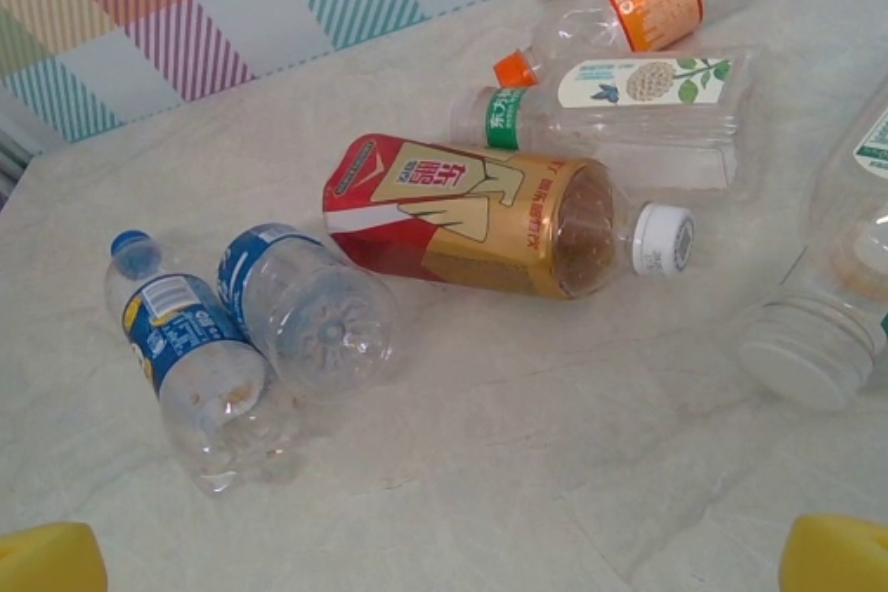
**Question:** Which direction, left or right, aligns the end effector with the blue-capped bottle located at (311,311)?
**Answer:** I'm going with left.

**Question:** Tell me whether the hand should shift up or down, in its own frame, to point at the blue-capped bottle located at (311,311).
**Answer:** It's down.

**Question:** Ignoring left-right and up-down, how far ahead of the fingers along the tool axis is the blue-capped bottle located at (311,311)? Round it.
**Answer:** 20 cm forward.

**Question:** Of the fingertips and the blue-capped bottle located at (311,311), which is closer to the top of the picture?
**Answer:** The blue-capped bottle located at (311,311) is nearer the top of the picture than the fingertips.

